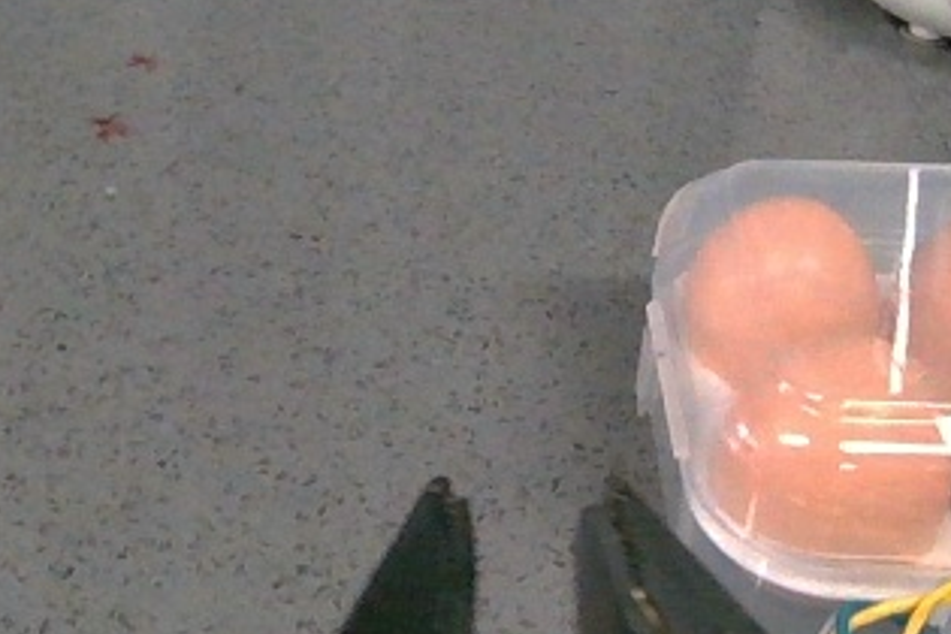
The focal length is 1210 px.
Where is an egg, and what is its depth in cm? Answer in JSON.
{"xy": [783, 279], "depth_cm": 24.2}
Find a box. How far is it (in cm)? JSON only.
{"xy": [925, 372], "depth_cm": 21.5}
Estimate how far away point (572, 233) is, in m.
0.35
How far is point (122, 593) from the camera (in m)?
0.24
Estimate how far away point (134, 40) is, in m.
0.45
